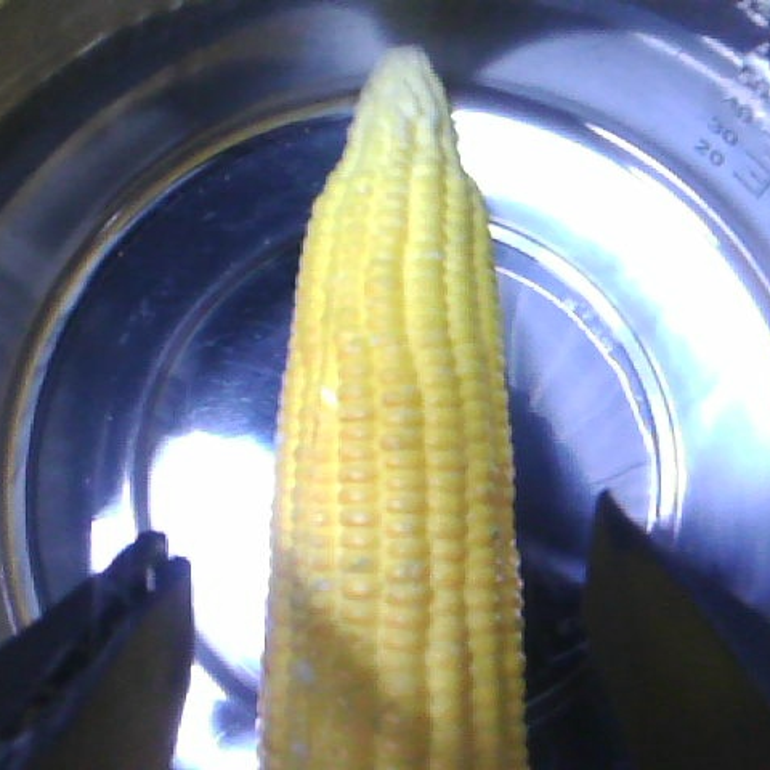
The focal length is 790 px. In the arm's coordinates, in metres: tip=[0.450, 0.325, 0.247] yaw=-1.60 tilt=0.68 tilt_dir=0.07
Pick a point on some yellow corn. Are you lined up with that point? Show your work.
Yellow corn: at (397, 483)
Spot straight below the gripper: (397, 589)
Offset right in the image: about 0.000 m
Offset up in the image: about 0.019 m
Image right, in the arm's axes = (cos(yaw), sin(yaw)) = (cos(-1.60), sin(-1.60)) = (-0.029, -1.000)
Image up, in the arm's axes = (-sin(yaw), cos(yaw)) = (1.000, -0.029)
Move = offset right * image right + offset up * image up = 0.000 * (-0.029, -1.000) + 0.019 * (1.000, -0.029) = (0.019, -0.001) m
Goal = tip + move = (0.450, 0.325) + (0.019, -0.001) = (0.469, 0.324) m
Length of the move = sqrt(0.019^2 + (-0.001)^2) = 0.019 m
Lined up (within 0.02 m)? 0.019 < 0.02, so yes
